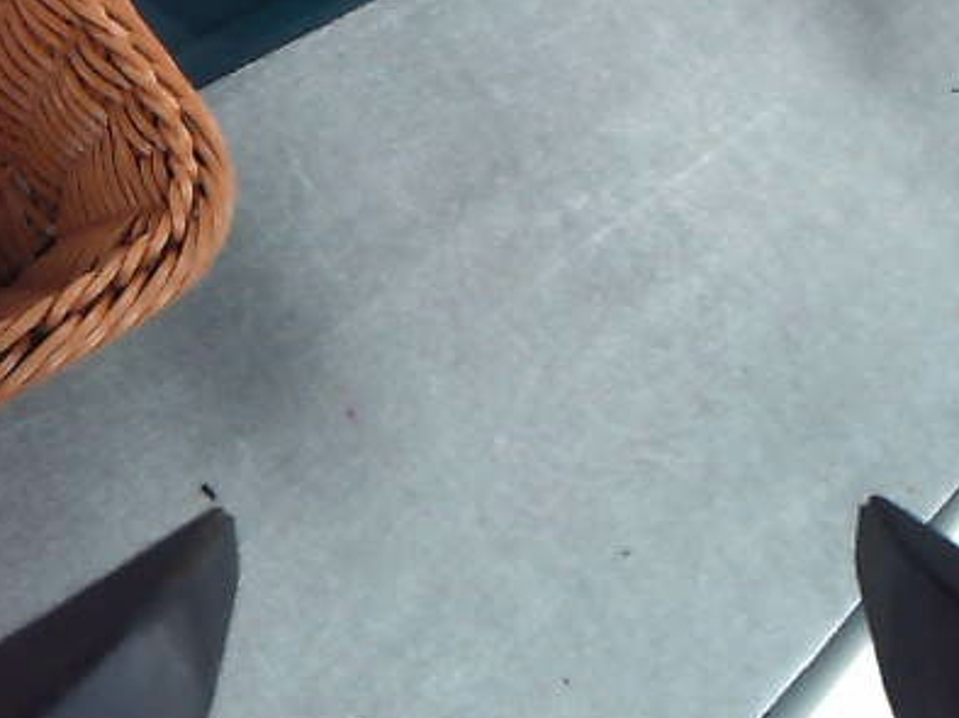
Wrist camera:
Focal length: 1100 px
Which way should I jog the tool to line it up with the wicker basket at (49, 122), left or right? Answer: left
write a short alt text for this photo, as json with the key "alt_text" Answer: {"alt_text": "a woven brown basket at the corner of a grey surface, with two dark gripper fingers in view"}
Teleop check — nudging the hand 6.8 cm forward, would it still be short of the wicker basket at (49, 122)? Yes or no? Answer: Yes.
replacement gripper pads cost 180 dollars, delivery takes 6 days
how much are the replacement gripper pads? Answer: they cost 180 dollars.
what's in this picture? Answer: a mostly bare grey surface with part of an orange-brown woven basket at the top left and two dark gripper fingers at the bottom corners.
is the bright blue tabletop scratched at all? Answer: the surface is actually grey, not bright blue, and it does have some faint light scratches.
